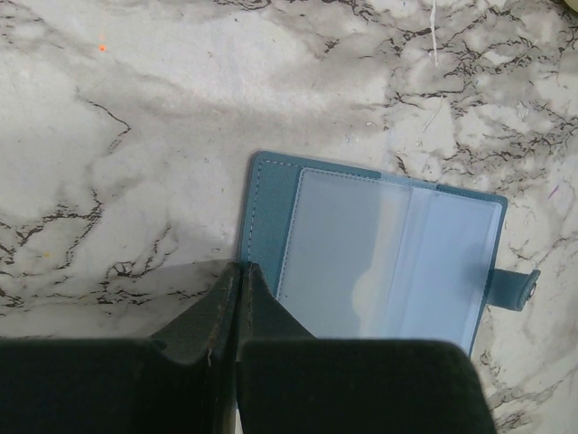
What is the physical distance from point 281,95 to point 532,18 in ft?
0.507

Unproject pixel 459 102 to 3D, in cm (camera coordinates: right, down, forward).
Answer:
(8.2, -5.6, 19.6)

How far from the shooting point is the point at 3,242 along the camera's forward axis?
0.361 ft

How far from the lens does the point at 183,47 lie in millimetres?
126

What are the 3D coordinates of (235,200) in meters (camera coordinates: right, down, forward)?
(-0.020, -0.006, 0.146)

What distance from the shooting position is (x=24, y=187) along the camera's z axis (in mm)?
110

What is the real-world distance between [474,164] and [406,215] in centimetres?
5.2

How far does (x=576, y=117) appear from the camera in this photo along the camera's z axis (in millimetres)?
251

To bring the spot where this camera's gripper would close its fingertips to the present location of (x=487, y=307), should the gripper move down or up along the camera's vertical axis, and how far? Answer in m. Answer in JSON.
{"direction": "down", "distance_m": 0.035}

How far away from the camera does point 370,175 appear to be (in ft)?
0.579

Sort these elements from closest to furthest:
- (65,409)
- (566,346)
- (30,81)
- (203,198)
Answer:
(65,409)
(30,81)
(203,198)
(566,346)

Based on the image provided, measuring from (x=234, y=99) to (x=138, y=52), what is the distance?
0.035m

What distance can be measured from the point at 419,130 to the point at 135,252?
136mm

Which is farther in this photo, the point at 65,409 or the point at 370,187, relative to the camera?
the point at 370,187

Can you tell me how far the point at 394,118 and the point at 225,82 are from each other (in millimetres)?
80

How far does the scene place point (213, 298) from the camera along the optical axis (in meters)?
0.102

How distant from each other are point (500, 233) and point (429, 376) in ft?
0.761

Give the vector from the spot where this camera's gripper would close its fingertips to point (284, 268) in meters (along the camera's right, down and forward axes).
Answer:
(0.016, 0.001, 0.014)

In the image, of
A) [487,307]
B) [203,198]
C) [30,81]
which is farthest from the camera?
[487,307]

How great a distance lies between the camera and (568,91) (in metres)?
0.240

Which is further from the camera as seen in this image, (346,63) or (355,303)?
(355,303)

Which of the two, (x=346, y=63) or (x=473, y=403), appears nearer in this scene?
(x=473, y=403)

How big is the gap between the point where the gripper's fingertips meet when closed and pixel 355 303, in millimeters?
65

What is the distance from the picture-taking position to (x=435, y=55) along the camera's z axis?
7.17 inches

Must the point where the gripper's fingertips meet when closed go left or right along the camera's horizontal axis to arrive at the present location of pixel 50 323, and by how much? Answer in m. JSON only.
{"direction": "left", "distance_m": 0.060}

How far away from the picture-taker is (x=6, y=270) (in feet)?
0.367

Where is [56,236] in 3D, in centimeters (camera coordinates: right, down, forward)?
(-7.3, 0.6, 11.7)
